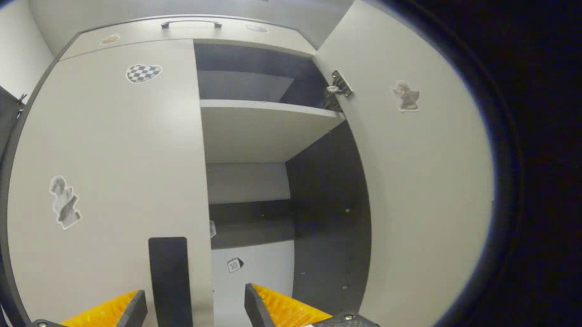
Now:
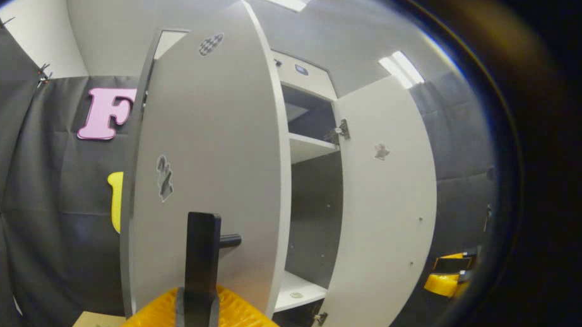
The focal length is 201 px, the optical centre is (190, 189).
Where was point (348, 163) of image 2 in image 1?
[361, 132]
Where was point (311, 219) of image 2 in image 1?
[323, 231]
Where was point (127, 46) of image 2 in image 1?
hidden
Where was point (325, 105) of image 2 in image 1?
[305, 63]
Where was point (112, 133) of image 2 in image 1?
hidden
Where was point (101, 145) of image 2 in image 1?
hidden
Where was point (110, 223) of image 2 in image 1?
hidden
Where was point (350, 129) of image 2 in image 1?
[347, 81]
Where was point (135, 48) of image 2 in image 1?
hidden
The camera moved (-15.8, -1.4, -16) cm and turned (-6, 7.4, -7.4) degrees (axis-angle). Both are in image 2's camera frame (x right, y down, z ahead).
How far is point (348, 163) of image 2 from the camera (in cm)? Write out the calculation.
In image 1: (361, 132)
Lens distortion: too large to triangulate
Estimated depth ≈ 40.1 cm
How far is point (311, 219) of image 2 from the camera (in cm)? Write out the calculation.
In image 1: (323, 231)
Lens distortion: too large to triangulate
Estimated depth ≈ 54.4 cm
